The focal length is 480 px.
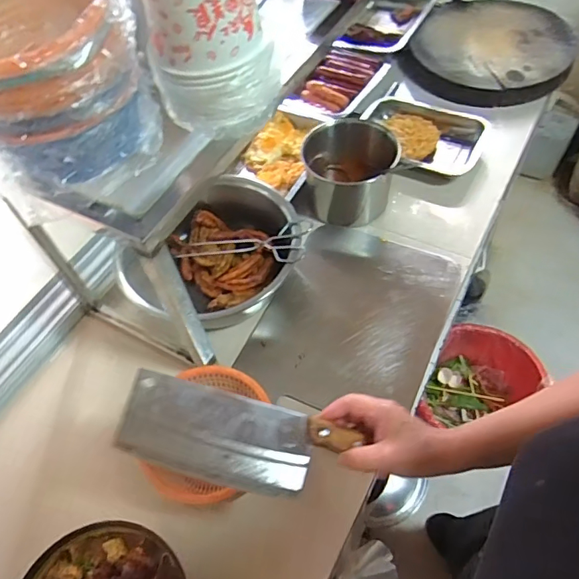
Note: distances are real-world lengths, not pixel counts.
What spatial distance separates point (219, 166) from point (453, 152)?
2.205ft

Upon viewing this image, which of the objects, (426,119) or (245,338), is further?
(426,119)

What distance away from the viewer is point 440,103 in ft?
3.79

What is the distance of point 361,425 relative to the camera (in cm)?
53.3

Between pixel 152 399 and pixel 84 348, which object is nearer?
pixel 152 399

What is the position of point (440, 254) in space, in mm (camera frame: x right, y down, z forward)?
(276, -63, 892)

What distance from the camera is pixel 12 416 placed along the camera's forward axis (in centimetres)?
77.3

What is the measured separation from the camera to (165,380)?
497mm

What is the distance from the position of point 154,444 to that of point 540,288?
69.57 inches

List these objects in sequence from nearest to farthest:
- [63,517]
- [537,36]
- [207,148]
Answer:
[207,148], [63,517], [537,36]

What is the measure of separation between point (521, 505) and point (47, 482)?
2.223ft

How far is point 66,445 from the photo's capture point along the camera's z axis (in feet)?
2.48

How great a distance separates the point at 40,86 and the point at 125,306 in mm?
451

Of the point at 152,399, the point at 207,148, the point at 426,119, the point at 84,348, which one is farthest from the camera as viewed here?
the point at 426,119

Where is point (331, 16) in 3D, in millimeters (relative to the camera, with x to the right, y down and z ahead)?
(67, -433, 797)

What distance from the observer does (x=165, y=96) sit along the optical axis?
23.05 inches

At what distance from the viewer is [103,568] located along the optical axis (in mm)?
554

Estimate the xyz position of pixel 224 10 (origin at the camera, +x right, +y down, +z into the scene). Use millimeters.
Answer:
(-66, -280, 501)

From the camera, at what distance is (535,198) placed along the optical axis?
6.655ft

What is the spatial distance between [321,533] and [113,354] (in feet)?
1.49

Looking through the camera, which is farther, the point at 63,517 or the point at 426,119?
the point at 426,119

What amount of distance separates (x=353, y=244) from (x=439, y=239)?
0.536 feet

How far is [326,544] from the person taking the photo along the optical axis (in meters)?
0.62
